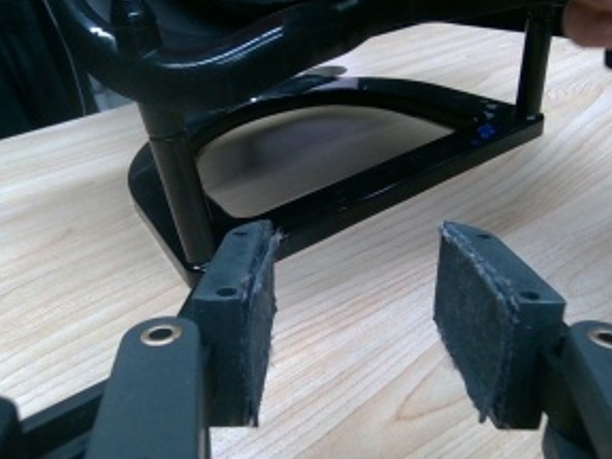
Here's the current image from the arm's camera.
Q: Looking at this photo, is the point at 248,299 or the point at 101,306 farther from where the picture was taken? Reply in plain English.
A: That's the point at 101,306.
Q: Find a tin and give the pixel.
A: The camera can't see the tin from here.
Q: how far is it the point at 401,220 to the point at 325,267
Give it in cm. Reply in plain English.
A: Close to 5.7cm.
